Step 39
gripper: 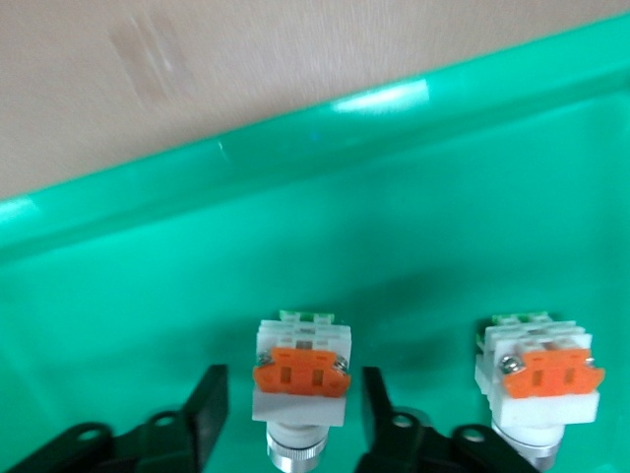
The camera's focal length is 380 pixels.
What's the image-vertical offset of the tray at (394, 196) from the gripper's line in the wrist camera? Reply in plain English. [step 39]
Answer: A correction of 8.0 cm up.
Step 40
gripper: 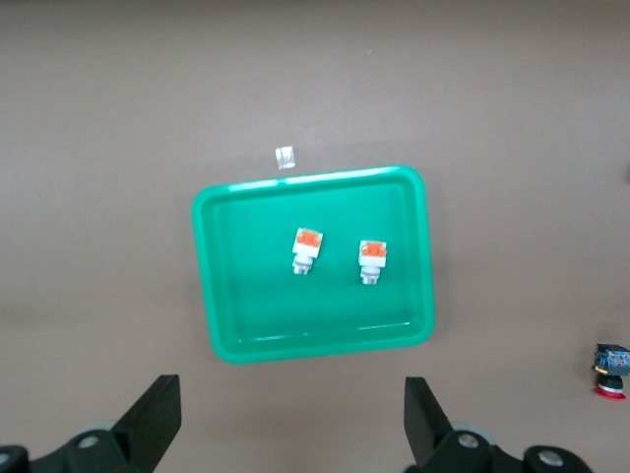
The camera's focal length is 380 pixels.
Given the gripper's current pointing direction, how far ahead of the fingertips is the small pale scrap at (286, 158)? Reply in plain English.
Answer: Still 42.2 cm.
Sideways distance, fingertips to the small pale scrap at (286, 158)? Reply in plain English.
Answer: It comes to 3.7 cm to the left.
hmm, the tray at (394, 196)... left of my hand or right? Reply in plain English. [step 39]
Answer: The answer is right.
